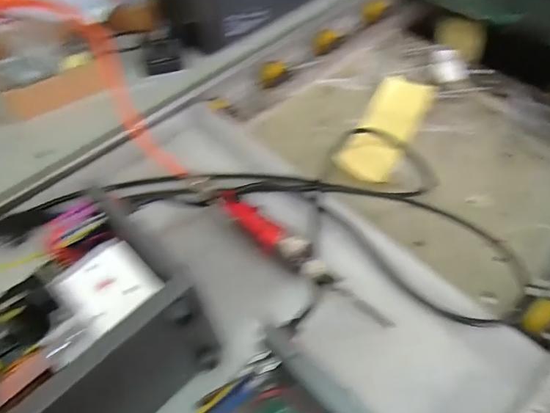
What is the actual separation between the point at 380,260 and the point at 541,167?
38.7cm

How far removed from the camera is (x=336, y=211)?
1.767 feet

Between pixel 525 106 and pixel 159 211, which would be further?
pixel 525 106

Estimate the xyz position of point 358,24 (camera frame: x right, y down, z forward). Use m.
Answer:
(0.183, -0.400, 0.920)

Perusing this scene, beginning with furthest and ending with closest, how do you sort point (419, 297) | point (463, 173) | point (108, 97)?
point (108, 97), point (463, 173), point (419, 297)

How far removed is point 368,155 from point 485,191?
0.197 m

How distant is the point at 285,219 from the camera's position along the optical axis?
0.518m

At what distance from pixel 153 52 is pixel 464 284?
2.111ft

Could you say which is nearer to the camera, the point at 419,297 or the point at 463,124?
the point at 419,297

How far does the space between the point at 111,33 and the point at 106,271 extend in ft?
1.851

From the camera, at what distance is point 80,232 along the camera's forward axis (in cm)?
36.9

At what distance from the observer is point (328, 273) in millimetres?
463

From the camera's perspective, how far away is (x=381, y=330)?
0.430 m

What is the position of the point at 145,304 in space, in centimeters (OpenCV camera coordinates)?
(-9.6, 7.2, 30.2)

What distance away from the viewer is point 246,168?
58.1cm

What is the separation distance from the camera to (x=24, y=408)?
0.269m

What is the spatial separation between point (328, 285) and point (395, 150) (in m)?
0.336

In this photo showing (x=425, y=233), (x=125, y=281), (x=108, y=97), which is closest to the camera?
(x=125, y=281)

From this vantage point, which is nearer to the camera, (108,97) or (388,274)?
(388,274)

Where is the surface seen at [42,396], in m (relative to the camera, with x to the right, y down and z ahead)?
(-0.157, 0.128, 0.271)

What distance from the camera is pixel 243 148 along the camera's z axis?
625mm

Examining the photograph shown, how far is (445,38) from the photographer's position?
1.065 meters

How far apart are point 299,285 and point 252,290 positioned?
0.055 metres
